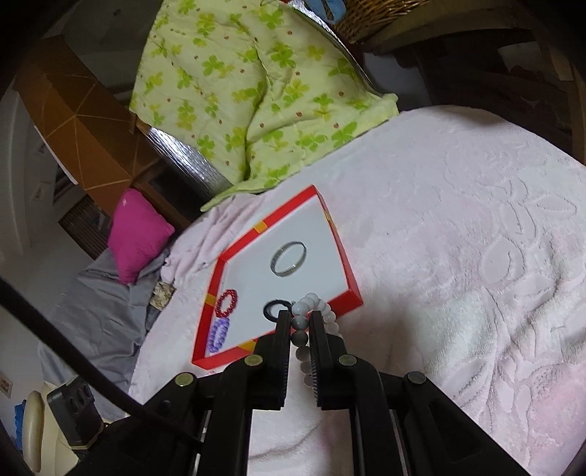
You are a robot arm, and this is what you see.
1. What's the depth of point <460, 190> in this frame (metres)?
Point <460, 190> sits about 0.220 m away.
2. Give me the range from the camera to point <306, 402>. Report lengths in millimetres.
Roughly 182 mm.
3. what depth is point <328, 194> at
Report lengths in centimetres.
Roughly 41.5 cm from the viewpoint.
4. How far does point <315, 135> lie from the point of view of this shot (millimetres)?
Looks like 678 mm.
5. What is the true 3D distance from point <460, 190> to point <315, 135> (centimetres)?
About 58.2 cm, straight-line.
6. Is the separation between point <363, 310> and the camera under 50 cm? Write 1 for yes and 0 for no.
1
